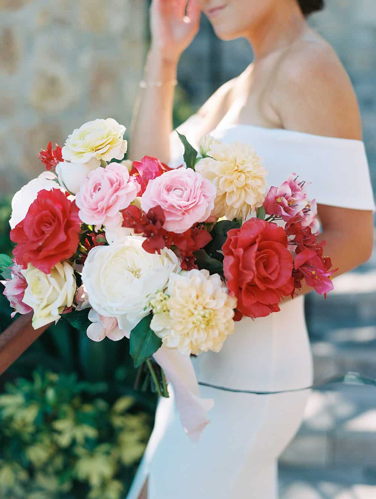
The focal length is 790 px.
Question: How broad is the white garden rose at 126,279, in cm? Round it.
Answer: 13 centimeters

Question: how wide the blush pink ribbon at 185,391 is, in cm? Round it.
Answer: 4 centimeters

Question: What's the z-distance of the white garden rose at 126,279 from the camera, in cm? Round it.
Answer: 105 centimeters

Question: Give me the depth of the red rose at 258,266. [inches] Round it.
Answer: 41 inches

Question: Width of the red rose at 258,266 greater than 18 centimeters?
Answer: no

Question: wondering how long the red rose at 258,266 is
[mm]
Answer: 129 millimeters

